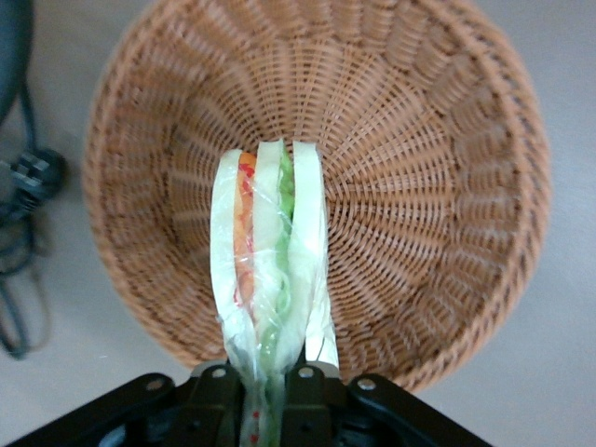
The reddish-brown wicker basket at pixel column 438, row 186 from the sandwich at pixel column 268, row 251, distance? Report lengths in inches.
I'd say 6 in.

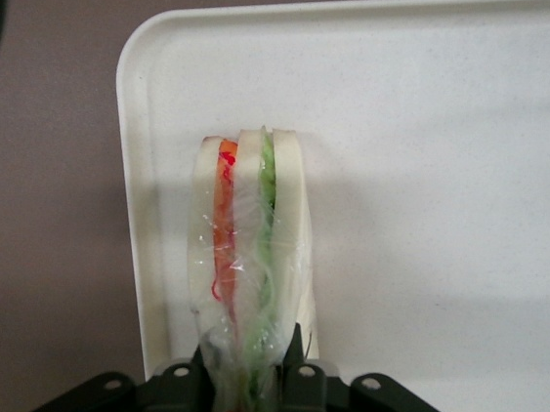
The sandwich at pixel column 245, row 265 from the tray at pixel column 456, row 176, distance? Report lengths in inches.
I'd say 4 in.

